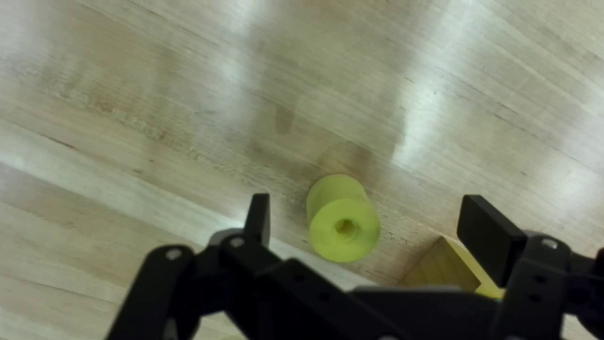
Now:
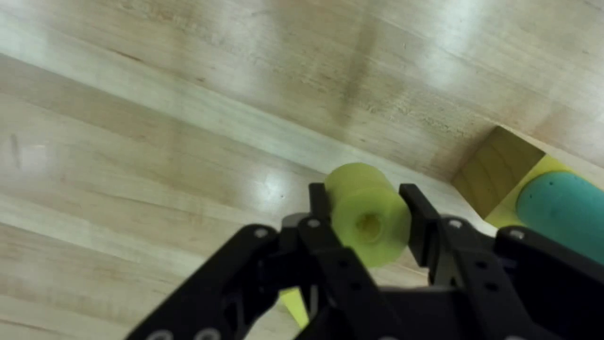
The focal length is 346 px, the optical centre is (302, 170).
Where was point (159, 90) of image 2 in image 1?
[92, 178]
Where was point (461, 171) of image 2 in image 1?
[405, 277]
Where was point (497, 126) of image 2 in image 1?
[440, 237]
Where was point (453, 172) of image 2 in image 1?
[397, 278]
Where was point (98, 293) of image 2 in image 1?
out of view
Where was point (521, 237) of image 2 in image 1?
on the gripper
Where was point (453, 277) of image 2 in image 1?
on the gripper
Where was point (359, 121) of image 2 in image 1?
[301, 222]
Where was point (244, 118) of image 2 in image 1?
[181, 212]
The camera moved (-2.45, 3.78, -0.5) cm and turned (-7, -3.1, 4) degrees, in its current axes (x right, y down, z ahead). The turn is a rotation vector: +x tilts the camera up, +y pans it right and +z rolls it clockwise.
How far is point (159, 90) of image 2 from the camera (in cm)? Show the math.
Match in image 1: (92, 178)
Lens distortion: small
Corrected for the turn = (92, 178) rotated by (7, 3.1, -4) degrees = (116, 150)
Disparity in y = 150 - 90 = 60 px
Pixels from centre = 150 - 170 = -20 px
Depth = (focal length * move down - pixels from centre * move ahead) / disparity = (346 * 3.78 - (-20) * (-0.5)) / 60 = (1307.88 - 10) / 60 = 1297.88 / 60 = 21.6 cm
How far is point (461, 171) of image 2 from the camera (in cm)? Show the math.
Match in image 1: (405, 277)
Lens distortion: small
Corrected for the turn = (405, 277) rotated by (7, 3.1, -4) degrees = (428, 226)
Disparity in y = 226 - 171 = 55 px
Pixels from centre = 226 - 170 = 56 px
Depth = (focal length * move down - pixels from centre * move ahead) / disparity = (346 * 3.78 - 56 * (-0.5)) / 55 = (1307.88 - (-28)) / 55 = 1335.88 / 55 = 24.3 cm
